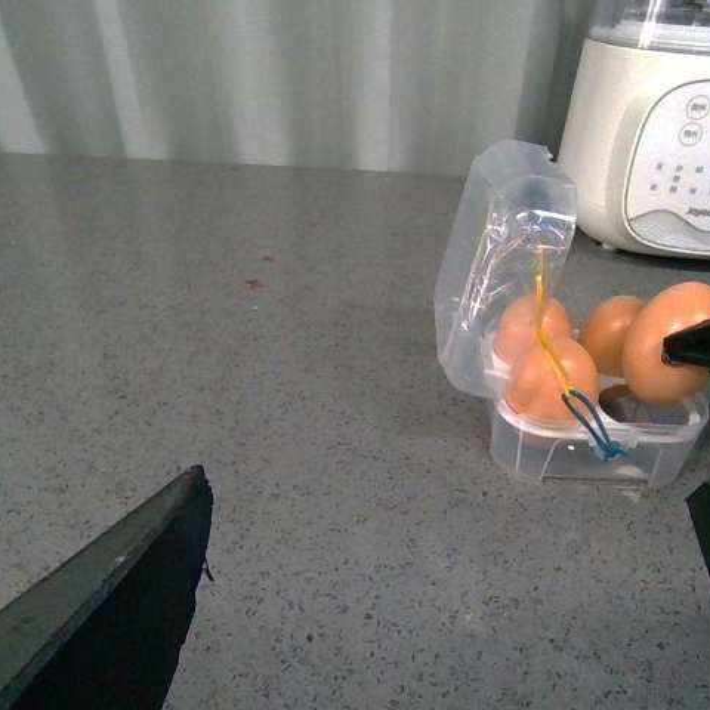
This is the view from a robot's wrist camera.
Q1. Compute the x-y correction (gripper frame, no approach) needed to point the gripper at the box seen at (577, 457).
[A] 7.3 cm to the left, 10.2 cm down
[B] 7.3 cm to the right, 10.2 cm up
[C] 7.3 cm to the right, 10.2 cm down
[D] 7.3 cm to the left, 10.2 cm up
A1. C

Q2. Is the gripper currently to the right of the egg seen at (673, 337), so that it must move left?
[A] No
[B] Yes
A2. A

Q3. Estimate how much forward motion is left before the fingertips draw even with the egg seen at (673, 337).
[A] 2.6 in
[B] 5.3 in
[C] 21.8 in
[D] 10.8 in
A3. B

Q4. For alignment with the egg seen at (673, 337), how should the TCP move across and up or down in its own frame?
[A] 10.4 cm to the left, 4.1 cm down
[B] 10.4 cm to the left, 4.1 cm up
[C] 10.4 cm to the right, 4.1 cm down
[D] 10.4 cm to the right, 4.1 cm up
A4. C

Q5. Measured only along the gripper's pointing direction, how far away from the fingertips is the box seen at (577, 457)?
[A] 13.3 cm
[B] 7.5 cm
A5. A

